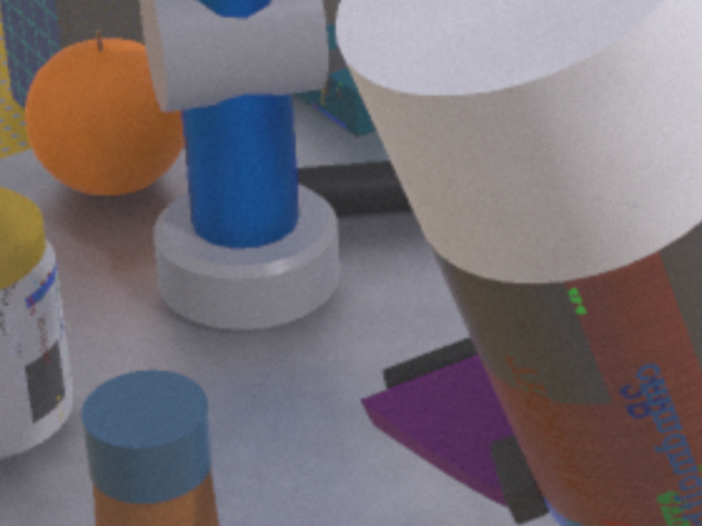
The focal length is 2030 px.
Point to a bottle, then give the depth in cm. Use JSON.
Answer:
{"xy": [633, 289], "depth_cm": 32.7}

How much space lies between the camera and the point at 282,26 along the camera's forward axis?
2.742 feet

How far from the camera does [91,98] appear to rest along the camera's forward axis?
957 mm

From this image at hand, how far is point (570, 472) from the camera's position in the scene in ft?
1.193

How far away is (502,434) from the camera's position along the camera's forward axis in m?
0.409

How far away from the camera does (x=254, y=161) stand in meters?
0.873
